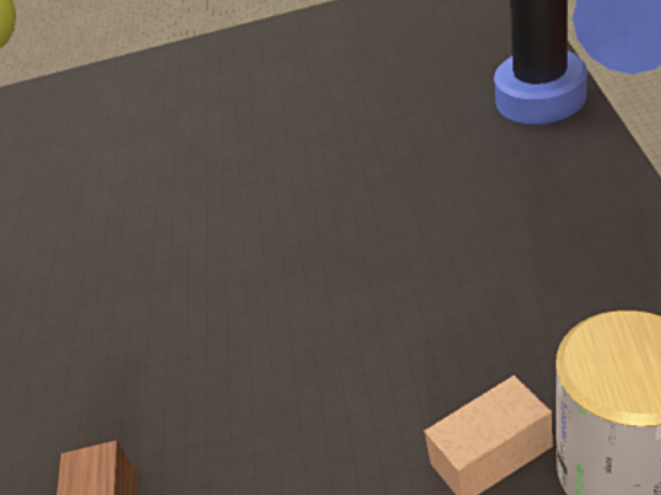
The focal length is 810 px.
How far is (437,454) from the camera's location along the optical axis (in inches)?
19.65

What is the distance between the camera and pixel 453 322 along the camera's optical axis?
60.7 centimetres

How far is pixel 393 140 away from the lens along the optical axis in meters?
0.783

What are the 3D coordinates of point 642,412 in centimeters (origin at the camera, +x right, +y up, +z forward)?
(15.1, -8.0, 40.1)

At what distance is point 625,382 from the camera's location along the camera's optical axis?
0.416 metres

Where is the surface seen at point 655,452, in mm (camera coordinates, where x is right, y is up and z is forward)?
(163, -103, 416)

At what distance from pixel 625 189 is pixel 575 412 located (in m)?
0.303

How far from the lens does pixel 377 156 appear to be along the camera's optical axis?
2.525 ft

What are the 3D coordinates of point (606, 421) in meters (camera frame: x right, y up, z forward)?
(0.136, -0.086, 0.408)

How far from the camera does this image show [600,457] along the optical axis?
43.3 centimetres

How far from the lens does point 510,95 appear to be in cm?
74.5

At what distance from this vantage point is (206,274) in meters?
0.698

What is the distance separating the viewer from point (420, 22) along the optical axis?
36.69 inches
